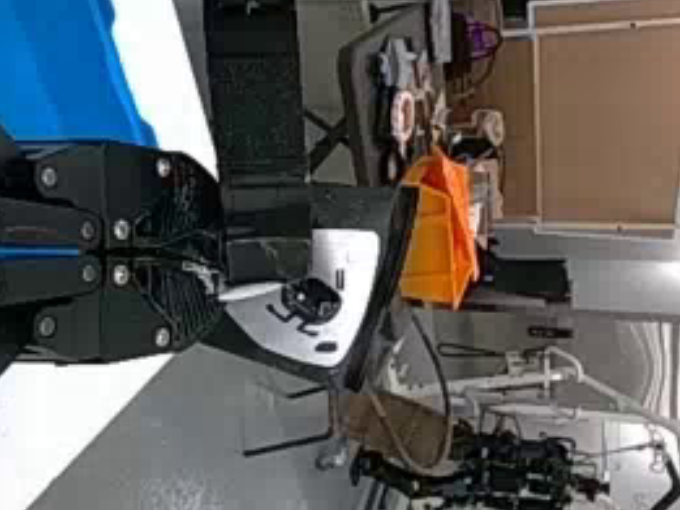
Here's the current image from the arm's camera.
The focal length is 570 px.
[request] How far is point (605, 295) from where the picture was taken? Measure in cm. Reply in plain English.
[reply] The distance between the lens and point (605, 295) is 468.9 centimeters.
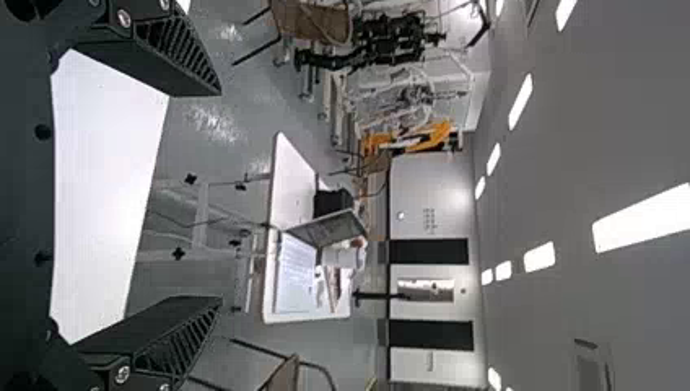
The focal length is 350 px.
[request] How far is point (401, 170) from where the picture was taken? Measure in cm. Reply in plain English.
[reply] The distance between the lens and point (401, 170) is 965.0 centimeters.
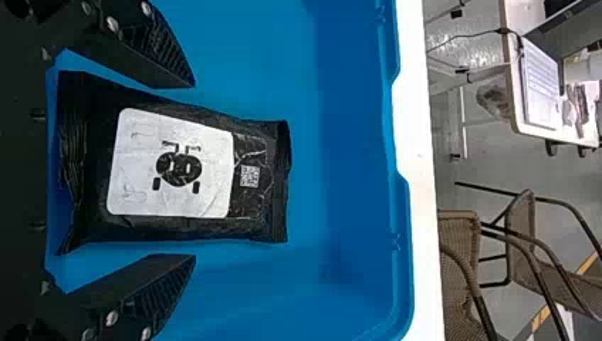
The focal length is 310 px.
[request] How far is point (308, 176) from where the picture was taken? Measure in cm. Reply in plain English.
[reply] The distance between the lens and point (308, 176) is 27.6 centimeters.
